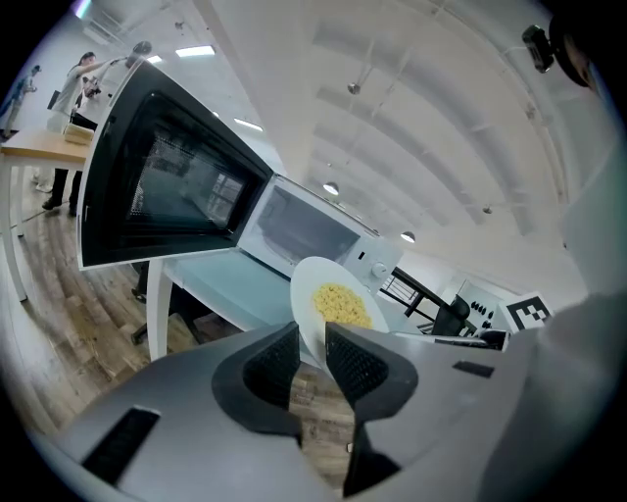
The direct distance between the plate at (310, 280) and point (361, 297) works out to 82 millimetres.
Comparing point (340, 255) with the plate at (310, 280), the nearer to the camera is the plate at (310, 280).
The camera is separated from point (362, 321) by 155 millimetres.
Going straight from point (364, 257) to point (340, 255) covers 110 millimetres.
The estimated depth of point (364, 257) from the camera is 400 millimetres.
